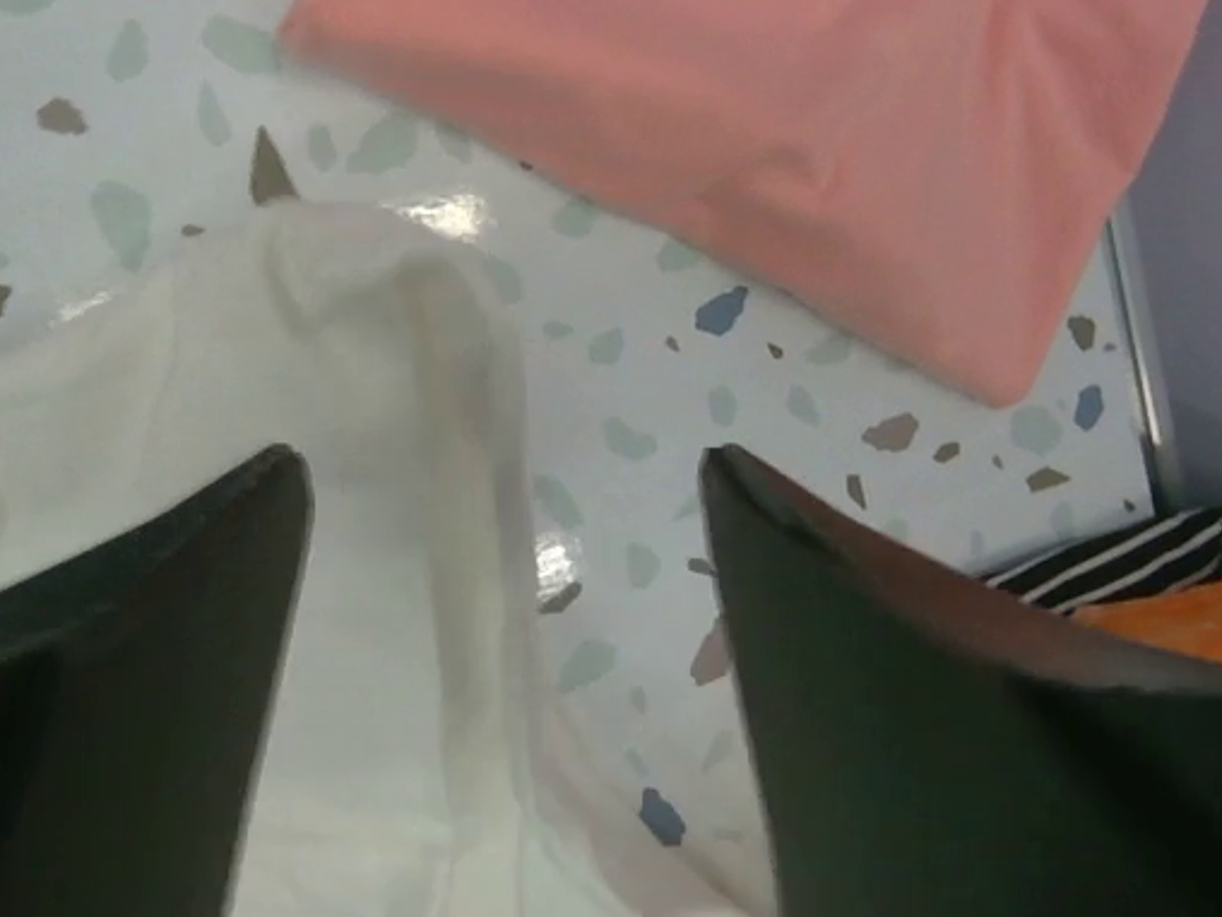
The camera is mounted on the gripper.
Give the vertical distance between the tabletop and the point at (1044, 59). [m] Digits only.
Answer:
0.028
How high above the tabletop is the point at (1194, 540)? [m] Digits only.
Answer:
0.017
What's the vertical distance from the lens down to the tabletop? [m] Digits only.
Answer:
0.255
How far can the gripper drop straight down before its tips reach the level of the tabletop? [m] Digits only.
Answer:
0.112
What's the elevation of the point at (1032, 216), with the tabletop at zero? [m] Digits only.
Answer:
0.023
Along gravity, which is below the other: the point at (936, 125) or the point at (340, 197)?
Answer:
point at (340, 197)
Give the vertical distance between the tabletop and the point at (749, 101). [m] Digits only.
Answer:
0.038
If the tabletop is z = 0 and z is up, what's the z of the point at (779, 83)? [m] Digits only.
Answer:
0.036
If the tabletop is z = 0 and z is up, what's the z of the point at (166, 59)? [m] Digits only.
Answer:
0.000
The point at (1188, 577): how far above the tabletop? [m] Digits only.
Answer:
0.024
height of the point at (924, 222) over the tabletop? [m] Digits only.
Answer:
0.028
